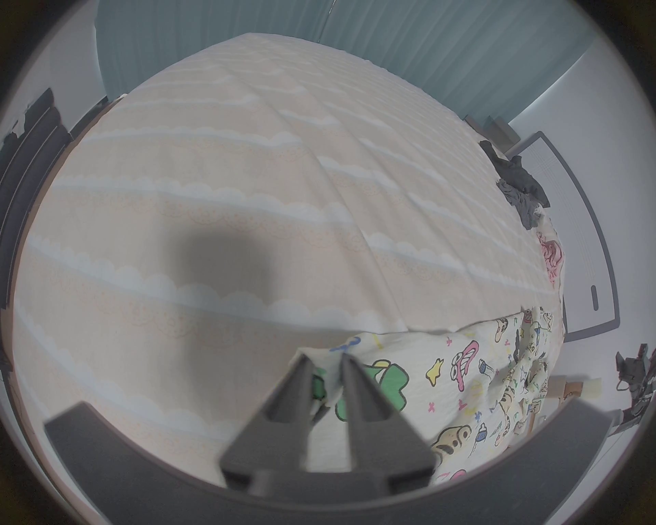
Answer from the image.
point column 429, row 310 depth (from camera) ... 0.15 m
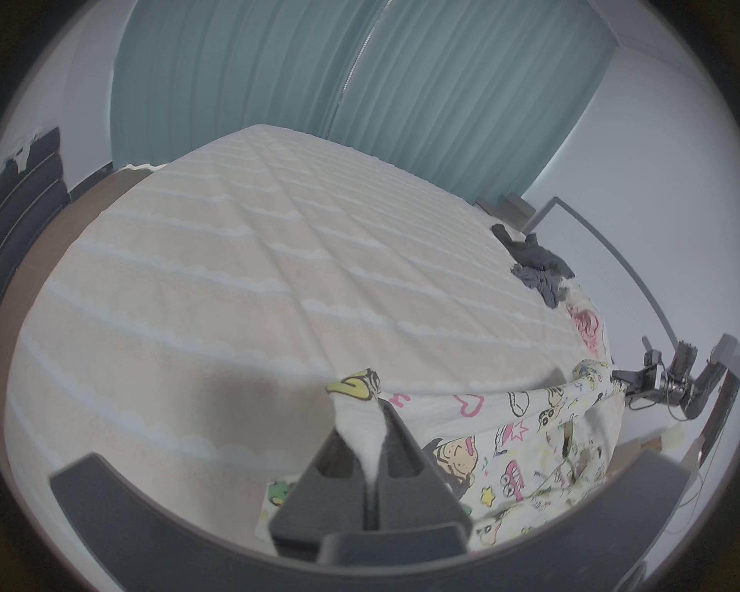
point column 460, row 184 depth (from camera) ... 1.34 m
